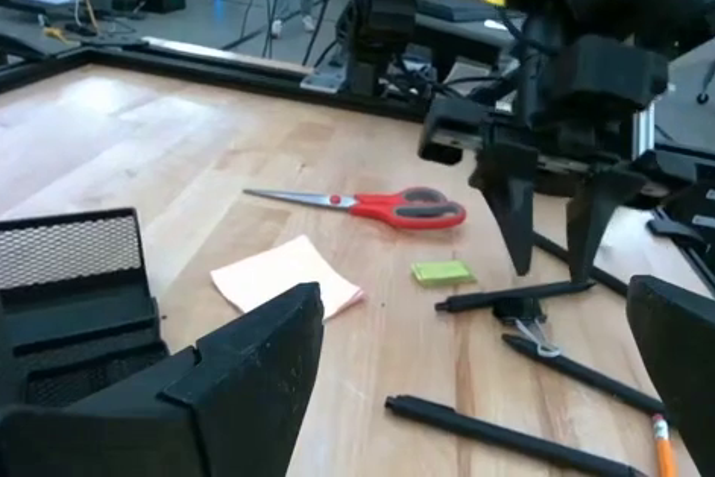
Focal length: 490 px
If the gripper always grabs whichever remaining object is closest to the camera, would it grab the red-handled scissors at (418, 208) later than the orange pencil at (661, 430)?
yes
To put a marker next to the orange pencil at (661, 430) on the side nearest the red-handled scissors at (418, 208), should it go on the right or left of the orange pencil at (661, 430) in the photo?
left
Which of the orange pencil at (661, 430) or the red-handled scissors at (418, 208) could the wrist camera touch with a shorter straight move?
the orange pencil
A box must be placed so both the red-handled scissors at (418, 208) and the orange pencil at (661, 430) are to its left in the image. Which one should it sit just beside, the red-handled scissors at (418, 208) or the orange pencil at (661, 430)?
the orange pencil
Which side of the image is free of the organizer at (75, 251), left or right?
right
